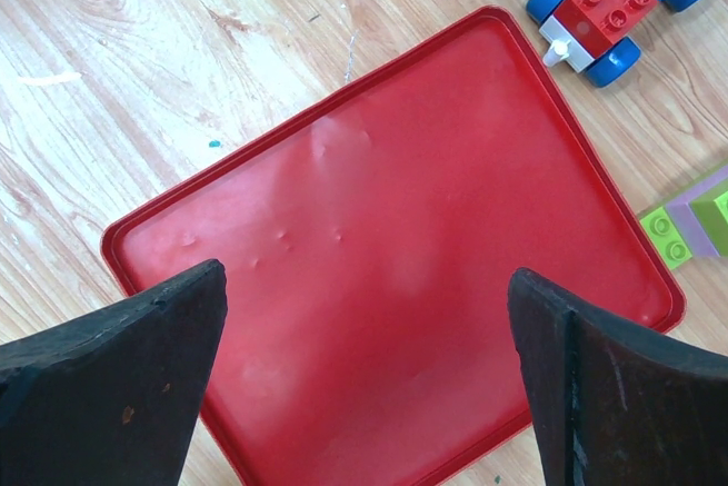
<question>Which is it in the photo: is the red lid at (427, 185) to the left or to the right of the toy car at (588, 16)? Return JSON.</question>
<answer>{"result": "left"}</answer>
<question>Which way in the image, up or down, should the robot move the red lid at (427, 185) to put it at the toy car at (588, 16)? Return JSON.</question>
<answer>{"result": "up"}</answer>
